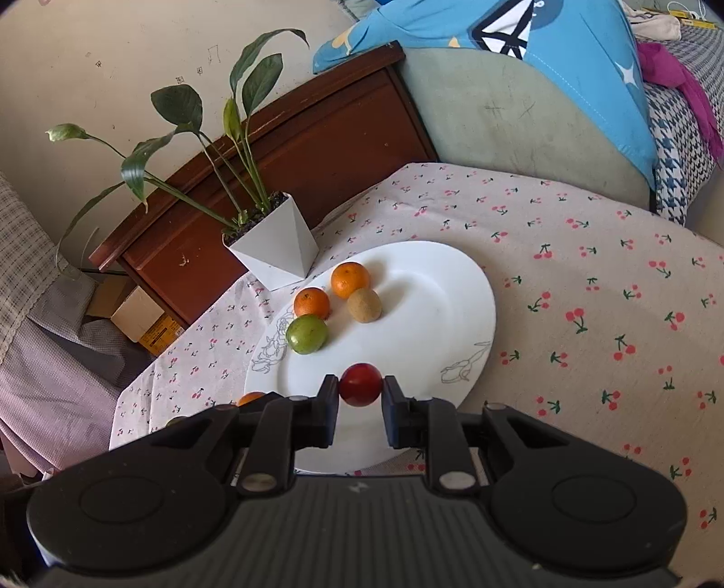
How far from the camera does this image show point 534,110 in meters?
0.261

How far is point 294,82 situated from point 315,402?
2.598ft

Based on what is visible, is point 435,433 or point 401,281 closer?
point 435,433

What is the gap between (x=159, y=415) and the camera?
12.59 inches

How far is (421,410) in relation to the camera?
0.322 ft

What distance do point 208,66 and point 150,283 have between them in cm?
55.0

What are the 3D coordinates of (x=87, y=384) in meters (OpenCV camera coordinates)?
(-0.462, 0.138, 0.429)

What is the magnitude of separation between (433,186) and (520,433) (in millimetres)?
348

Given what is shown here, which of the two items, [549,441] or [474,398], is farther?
[474,398]

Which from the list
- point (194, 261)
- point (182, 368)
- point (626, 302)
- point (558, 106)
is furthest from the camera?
point (194, 261)

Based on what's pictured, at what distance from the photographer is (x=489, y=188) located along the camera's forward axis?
12.15 inches

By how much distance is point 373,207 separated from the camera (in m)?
0.411

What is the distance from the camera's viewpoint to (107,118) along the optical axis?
530 millimetres

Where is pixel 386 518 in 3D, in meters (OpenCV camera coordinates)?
(0.005, 0.035, 0.048)

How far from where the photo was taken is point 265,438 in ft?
0.241

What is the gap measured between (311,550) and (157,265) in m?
0.433

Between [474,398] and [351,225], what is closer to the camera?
[474,398]

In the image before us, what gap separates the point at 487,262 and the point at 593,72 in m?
0.195

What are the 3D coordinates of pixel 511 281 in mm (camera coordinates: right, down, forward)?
(108, -16, 218)

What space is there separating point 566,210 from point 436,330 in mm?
152

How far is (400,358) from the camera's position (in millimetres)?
219

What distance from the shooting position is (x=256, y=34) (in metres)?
0.568

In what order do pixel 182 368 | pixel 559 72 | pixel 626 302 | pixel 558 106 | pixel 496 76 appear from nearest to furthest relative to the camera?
pixel 626 302, pixel 559 72, pixel 558 106, pixel 496 76, pixel 182 368
